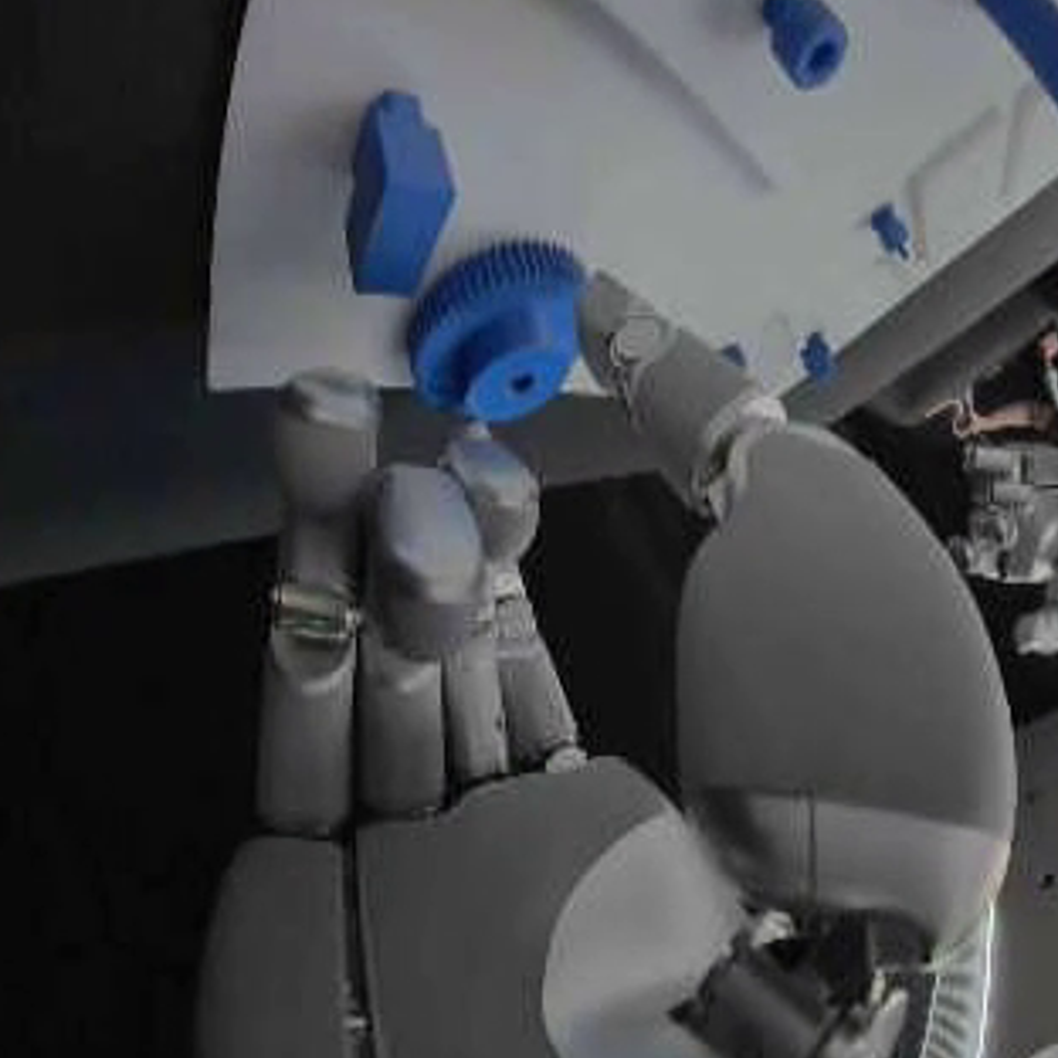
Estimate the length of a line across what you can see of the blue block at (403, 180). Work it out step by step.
Actual size ≈ 3.2 cm
Edge pixels: (389, 298), (414, 96)
Apparent size = √((414 − 389)² + (298 − 96)²) = 204 px
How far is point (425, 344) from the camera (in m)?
0.12
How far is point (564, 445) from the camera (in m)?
0.28
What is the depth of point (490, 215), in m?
0.10
